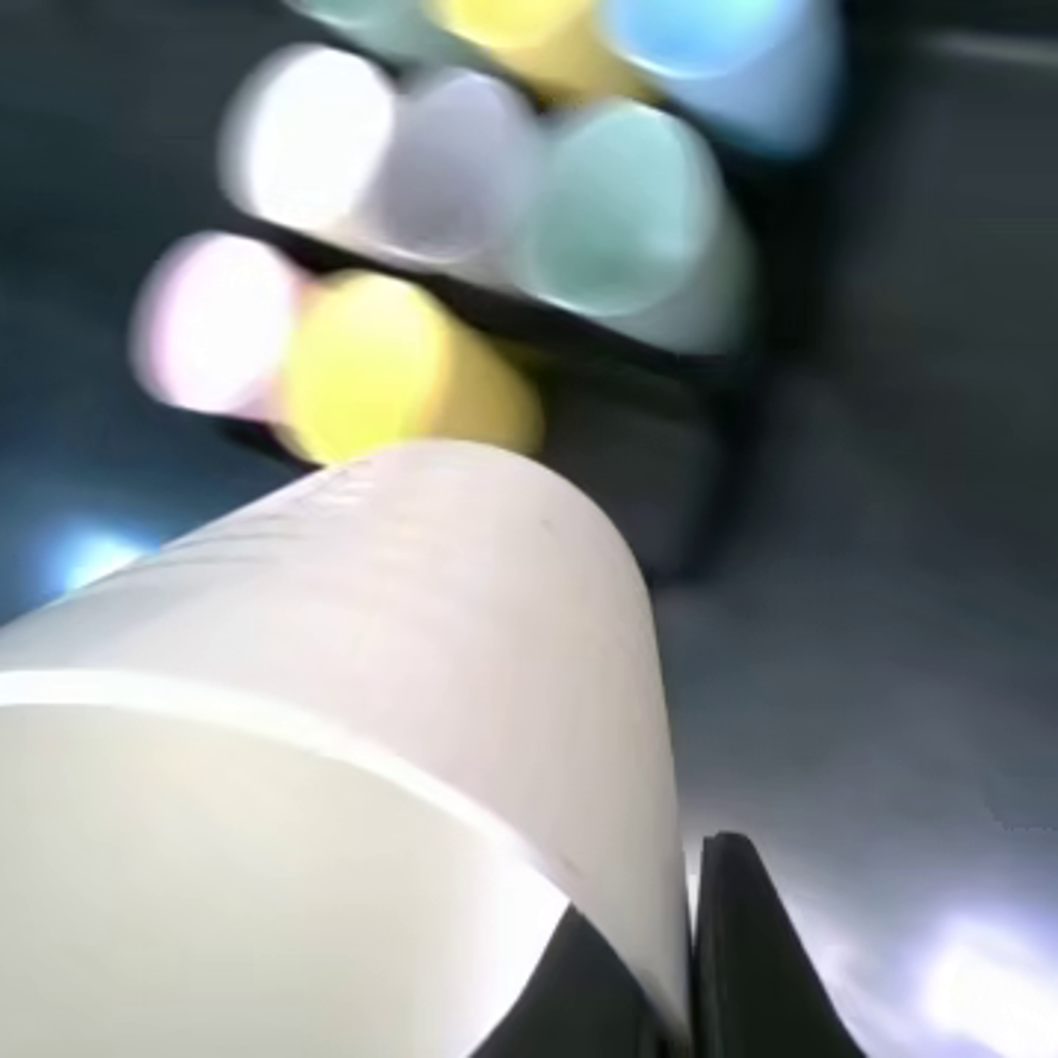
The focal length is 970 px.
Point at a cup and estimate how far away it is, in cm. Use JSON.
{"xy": [630, 246], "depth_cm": 32.7}
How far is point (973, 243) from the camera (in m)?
0.363
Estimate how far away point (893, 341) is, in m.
0.370
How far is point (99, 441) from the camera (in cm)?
54.0
